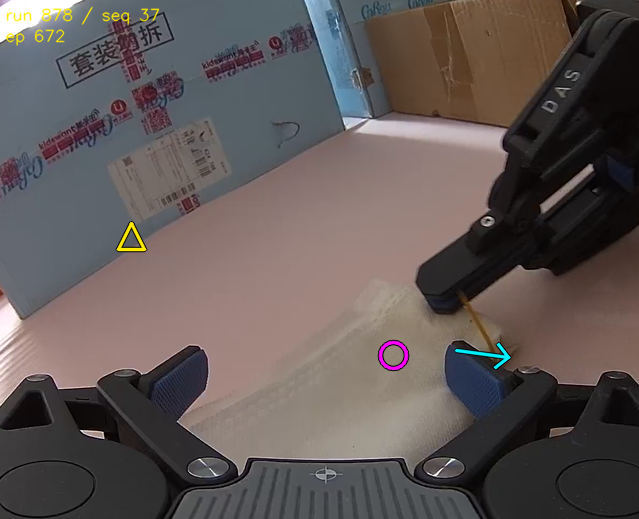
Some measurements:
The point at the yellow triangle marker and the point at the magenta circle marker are 353 mm apart.
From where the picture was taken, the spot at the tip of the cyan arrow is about 155 mm away.
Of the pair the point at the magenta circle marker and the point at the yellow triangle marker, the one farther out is the point at the yellow triangle marker.
